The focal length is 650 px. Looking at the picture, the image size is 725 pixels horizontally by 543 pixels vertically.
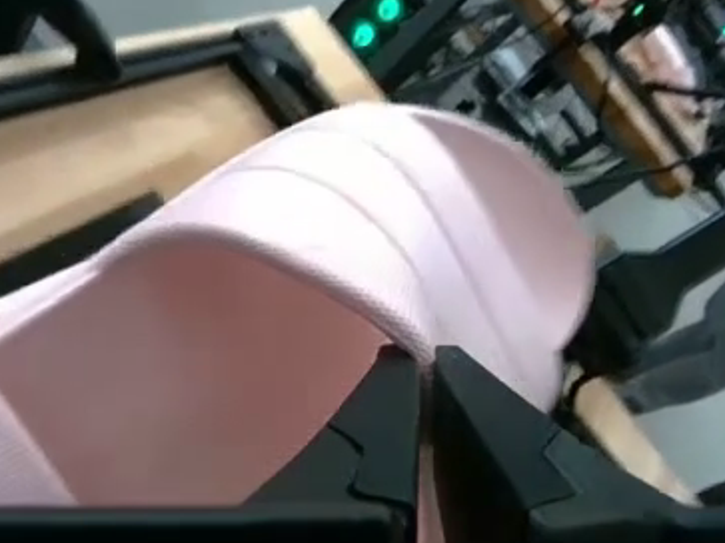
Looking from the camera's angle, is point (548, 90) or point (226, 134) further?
point (548, 90)

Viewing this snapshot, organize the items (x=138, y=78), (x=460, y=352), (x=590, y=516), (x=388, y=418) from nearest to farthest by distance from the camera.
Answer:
(x=590, y=516), (x=388, y=418), (x=460, y=352), (x=138, y=78)

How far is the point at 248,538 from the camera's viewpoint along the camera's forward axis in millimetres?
33

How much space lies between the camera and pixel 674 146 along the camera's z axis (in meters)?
1.702

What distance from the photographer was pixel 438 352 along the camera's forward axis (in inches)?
3.94

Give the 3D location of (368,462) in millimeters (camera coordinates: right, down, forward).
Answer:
(1, 19, 65)

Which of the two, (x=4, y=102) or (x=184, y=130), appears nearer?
(x=4, y=102)

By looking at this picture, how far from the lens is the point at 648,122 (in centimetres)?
167.4

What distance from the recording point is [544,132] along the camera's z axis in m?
3.270

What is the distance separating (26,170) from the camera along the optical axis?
412mm

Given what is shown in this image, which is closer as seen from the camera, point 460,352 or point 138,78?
point 460,352

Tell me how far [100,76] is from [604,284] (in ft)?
1.403

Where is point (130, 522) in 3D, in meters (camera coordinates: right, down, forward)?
(-0.012, 0.013, 0.034)

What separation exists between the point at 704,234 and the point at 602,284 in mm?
90

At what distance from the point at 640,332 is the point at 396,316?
481mm

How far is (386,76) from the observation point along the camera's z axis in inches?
80.20

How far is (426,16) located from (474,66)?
125.4 centimetres

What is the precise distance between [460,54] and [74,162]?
267.0 centimetres

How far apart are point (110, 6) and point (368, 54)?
82.5cm

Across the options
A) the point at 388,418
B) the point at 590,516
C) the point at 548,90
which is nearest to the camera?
the point at 590,516

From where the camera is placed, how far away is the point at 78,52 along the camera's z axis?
1.522 feet

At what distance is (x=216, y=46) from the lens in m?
0.586

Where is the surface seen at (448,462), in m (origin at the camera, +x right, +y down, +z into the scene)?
(0.011, 0.025, 0.084)
